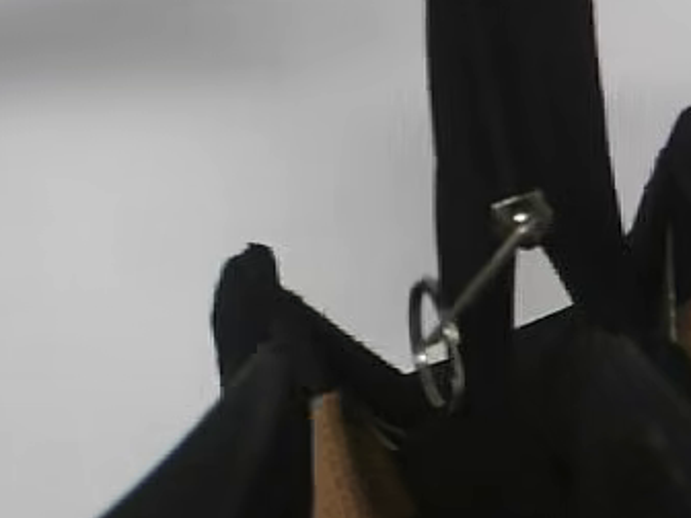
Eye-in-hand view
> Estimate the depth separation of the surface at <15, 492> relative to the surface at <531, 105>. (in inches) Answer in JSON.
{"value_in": 9.4}
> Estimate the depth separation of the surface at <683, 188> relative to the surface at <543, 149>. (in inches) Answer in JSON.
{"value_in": 1.3}
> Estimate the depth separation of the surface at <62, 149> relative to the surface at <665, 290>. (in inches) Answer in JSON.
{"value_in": 10.3}
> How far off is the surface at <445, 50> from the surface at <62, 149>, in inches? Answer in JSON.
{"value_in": 13.1}
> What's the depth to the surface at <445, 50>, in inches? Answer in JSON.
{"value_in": 6.1}
